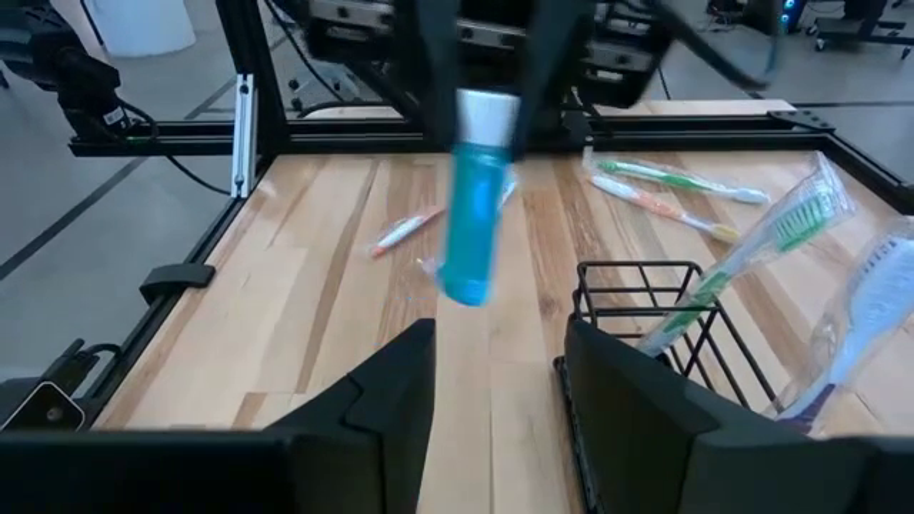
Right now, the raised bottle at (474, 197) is 9.7 centimeters from the gripper tips.
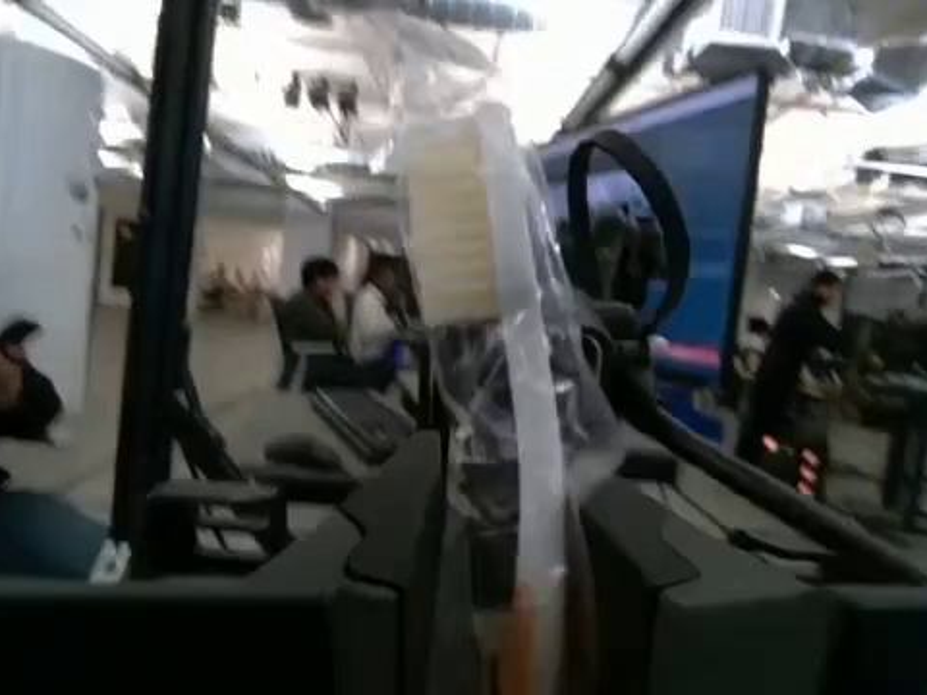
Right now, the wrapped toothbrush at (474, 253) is 3.6 centimeters from the gripper tips.
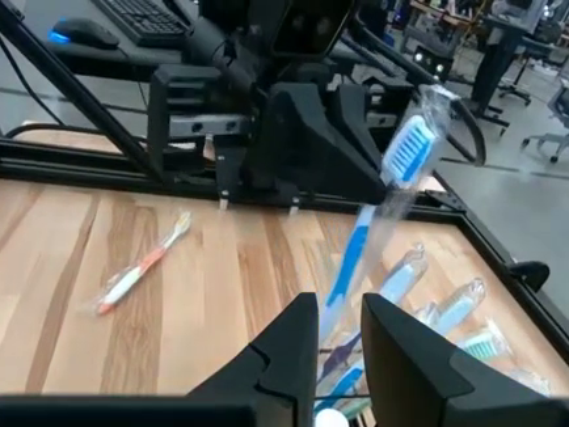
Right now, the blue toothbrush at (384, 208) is 11.9 centimeters from the gripper tips.
